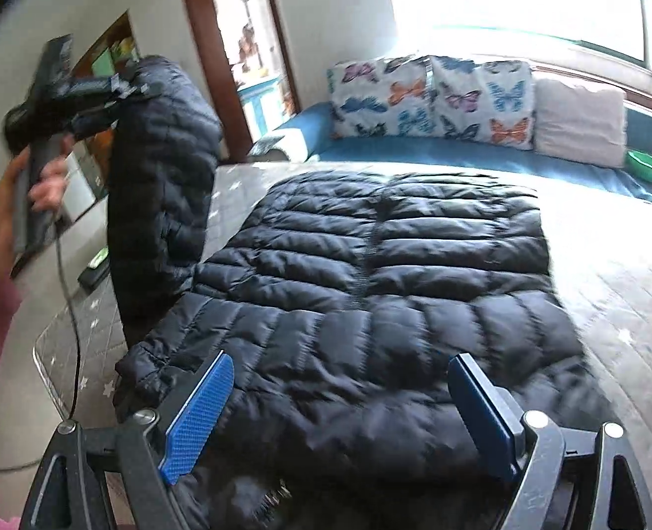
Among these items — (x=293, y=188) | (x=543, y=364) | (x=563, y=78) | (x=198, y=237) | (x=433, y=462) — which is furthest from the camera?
(x=563, y=78)

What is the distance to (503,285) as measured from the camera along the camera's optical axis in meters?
0.244

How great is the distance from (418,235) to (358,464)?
248mm

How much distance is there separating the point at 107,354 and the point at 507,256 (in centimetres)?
51.2

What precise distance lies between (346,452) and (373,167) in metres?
0.514

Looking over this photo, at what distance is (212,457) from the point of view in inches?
7.08

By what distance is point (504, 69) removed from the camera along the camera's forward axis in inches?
42.76

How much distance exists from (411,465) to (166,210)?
0.308m

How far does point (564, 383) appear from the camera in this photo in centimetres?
14.1

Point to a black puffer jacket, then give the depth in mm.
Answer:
(377,274), 306 mm

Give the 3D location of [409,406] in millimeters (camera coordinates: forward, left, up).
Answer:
(170, -51, -88)

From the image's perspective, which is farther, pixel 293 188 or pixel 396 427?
pixel 293 188

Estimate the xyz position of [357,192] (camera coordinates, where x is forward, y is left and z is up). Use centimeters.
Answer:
(42.7, -4.4, 10.3)

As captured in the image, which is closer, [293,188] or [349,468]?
[349,468]

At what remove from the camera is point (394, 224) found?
1.181ft

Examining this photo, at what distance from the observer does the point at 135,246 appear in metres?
0.275

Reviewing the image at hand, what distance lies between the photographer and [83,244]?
2370mm

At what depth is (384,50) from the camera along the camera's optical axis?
1.468m
